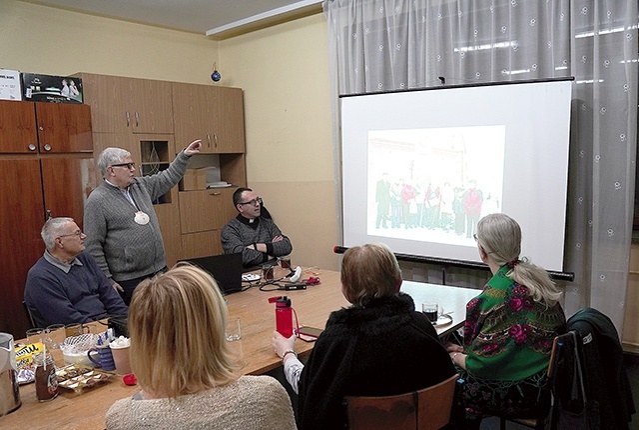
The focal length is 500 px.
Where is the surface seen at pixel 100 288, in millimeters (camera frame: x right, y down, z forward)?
(-1255, 420, 2887)

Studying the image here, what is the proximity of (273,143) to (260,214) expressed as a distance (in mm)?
1148

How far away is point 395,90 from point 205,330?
120 inches

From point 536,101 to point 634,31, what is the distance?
63 cm

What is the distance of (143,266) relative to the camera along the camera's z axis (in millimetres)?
3352

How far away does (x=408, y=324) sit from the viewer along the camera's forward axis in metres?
1.58

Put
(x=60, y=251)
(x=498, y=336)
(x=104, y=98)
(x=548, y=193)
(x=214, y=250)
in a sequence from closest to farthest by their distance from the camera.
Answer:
1. (x=498, y=336)
2. (x=60, y=251)
3. (x=548, y=193)
4. (x=104, y=98)
5. (x=214, y=250)

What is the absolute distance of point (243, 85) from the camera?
5.35 meters

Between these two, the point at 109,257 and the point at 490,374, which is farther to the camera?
the point at 109,257

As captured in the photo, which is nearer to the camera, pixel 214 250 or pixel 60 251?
pixel 60 251

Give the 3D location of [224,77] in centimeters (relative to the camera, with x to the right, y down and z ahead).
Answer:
(-105, -151, 553)

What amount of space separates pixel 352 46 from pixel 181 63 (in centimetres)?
199

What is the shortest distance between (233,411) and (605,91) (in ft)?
9.81

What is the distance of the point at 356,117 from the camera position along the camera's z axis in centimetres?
412

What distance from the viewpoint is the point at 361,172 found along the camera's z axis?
163 inches

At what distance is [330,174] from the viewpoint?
4637 millimetres

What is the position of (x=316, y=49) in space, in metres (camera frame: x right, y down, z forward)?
(-0.03, -1.52, 4.63)

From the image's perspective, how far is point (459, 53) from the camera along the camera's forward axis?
363 cm

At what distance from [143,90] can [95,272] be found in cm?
215

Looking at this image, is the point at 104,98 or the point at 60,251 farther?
the point at 104,98

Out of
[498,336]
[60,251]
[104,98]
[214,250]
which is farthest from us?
[214,250]

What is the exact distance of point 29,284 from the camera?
2559 mm

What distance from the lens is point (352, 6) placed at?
4.16 m
